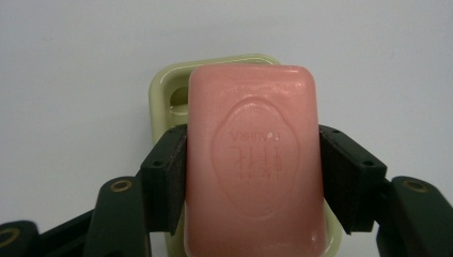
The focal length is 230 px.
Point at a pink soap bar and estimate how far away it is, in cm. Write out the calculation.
Location: (255, 209)
Edge pixels: (187, 160), (319, 160)
Span in the image = 319 - 187 = 132 px
Actual span: about 4.7 cm
Distance from the camera = focal length * actual span / span in the image = 230 * 4.7 / 132 = 8.2 cm
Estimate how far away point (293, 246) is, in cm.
7.5
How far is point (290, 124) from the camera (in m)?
0.082
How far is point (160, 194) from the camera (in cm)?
6.8
